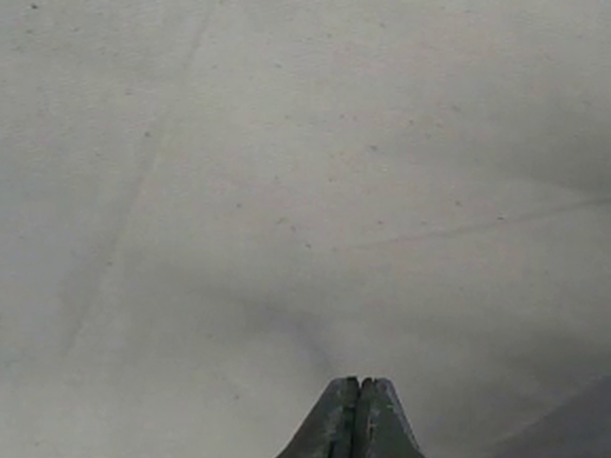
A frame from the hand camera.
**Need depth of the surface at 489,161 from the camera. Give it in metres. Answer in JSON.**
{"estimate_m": 0.159}

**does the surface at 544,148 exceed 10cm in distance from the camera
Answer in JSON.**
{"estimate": true}

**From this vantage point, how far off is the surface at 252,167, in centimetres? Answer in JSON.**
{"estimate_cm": 15.7}

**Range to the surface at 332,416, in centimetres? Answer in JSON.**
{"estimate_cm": 12.0}

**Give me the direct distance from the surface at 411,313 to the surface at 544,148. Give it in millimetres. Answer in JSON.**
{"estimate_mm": 43}

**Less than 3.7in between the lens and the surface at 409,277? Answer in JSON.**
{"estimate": false}

